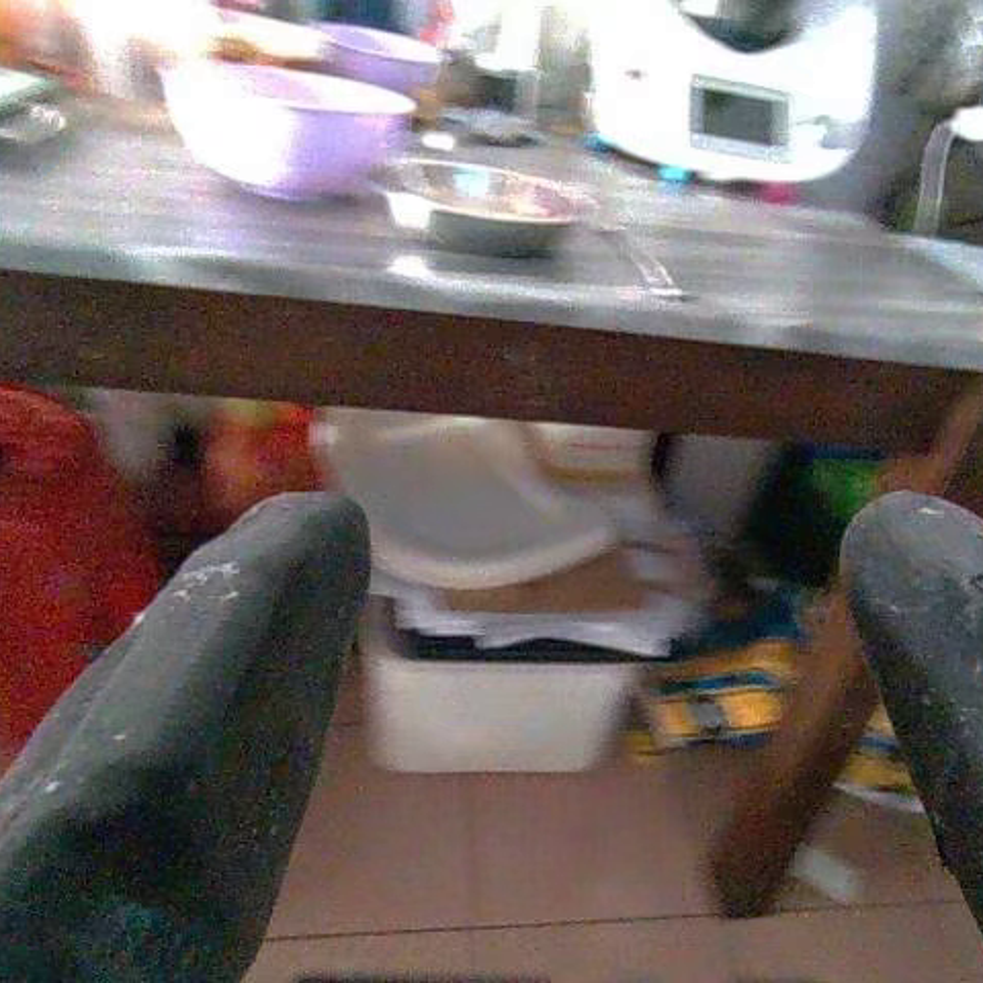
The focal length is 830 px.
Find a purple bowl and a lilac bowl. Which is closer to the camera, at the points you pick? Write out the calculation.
Purple bowl: at (398, 62), depth ≈ 81.4 cm
Lilac bowl: at (289, 134), depth ≈ 47.3 cm
Compare the depths: 47.3 < 81.4
Closer to the camera: lilac bowl
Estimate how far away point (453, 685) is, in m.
0.93
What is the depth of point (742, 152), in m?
0.82
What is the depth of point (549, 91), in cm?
99.6
